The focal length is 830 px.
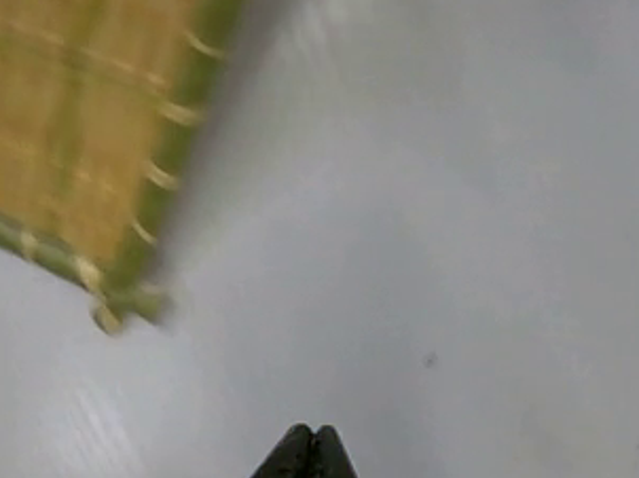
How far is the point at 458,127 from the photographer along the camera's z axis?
0.759ft

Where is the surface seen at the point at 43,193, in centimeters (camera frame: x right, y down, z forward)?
(-7.4, -1.2, 22.7)

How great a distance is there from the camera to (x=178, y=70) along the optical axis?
0.737 ft

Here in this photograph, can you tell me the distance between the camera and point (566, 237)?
0.236 meters

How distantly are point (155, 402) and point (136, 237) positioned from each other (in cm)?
4.9

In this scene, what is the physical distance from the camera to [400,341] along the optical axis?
239 mm

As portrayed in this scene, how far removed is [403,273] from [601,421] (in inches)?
3.02

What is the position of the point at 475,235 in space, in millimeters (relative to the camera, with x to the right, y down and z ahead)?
(44, -1, 235)

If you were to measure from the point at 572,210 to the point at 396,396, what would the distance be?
0.240ft

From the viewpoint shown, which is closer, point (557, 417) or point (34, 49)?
point (34, 49)

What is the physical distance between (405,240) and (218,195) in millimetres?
53

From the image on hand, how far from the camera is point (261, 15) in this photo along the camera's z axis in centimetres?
22.6

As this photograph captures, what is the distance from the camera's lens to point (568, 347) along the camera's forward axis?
9.47 inches

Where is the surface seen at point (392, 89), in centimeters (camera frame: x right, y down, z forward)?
(2.0, -4.0, 23.0)

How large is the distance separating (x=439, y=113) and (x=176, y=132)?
2.78 inches

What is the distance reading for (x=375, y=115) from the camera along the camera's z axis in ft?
0.756

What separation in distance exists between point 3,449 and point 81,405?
1.08 inches

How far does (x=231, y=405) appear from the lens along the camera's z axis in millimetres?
240

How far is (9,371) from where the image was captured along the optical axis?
237 mm
